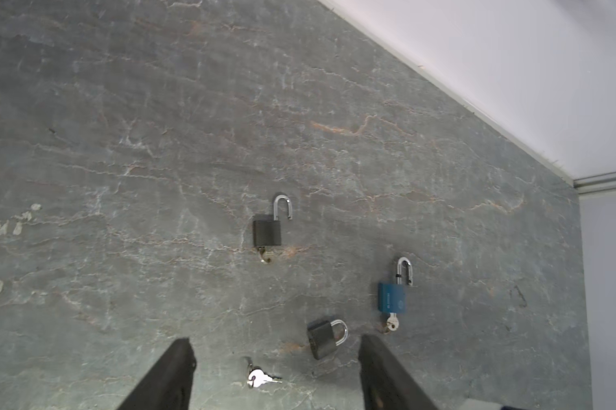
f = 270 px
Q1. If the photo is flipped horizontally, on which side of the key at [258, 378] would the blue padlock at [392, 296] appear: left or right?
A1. left

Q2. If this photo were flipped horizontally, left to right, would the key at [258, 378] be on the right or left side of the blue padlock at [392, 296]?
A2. right

